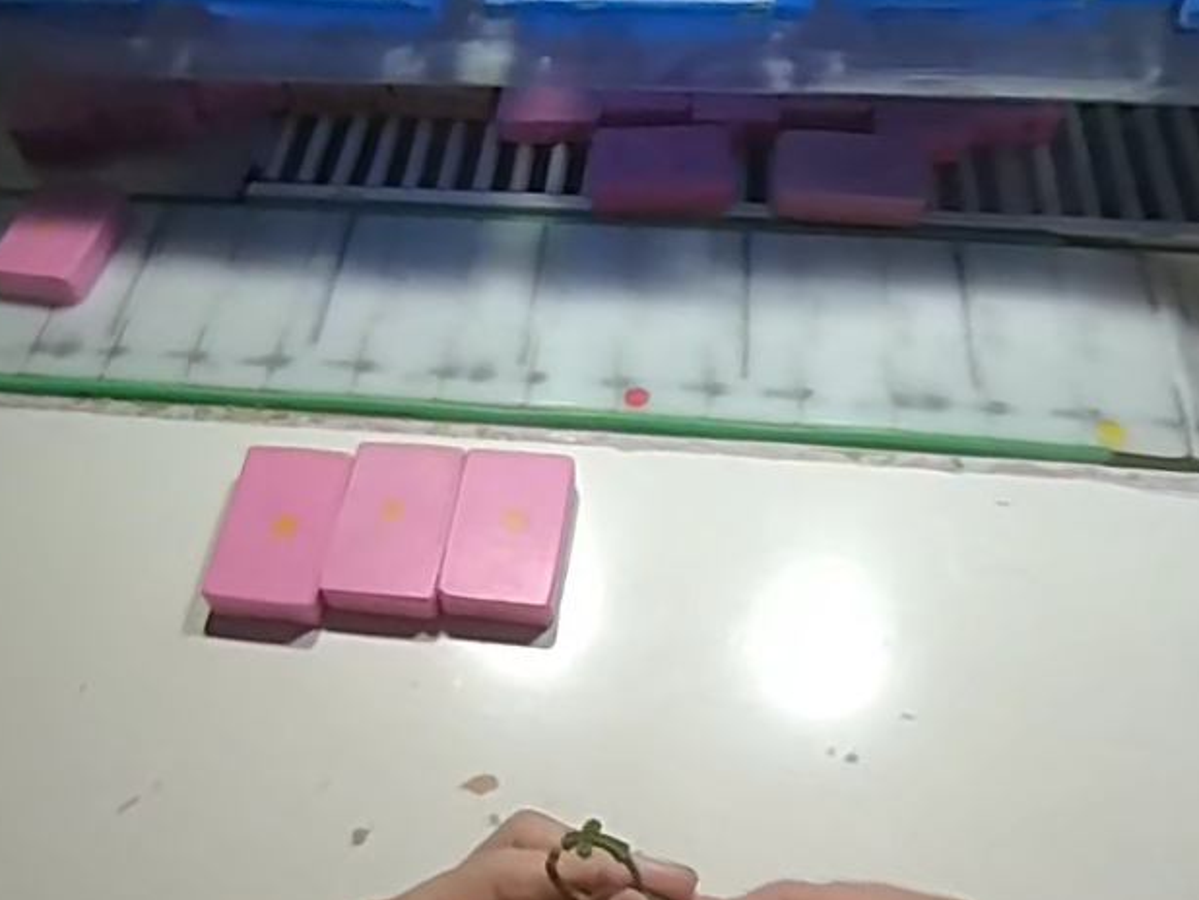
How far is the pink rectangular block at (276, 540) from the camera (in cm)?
43.3
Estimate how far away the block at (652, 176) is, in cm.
53.1
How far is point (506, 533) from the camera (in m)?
0.41
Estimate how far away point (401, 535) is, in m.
0.42
